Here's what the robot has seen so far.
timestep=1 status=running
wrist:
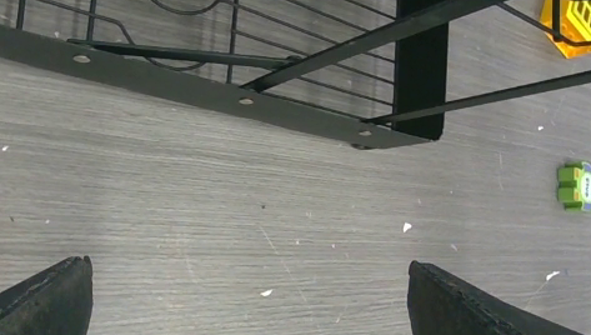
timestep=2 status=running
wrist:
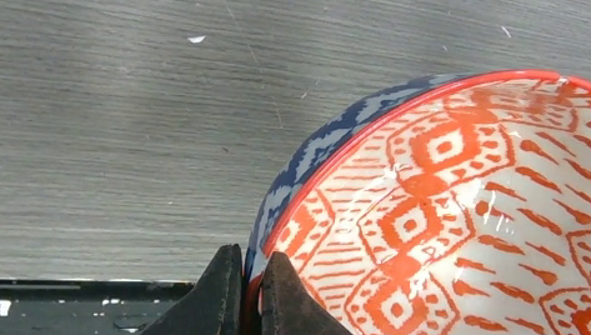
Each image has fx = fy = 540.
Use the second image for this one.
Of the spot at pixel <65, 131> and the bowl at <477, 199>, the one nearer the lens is the bowl at <477, 199>.
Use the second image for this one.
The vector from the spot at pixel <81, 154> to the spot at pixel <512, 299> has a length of 21.4 centimeters.
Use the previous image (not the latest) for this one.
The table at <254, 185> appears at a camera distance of 37.6 centimeters.
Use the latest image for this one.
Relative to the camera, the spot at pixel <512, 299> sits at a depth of 18.1 centimeters.
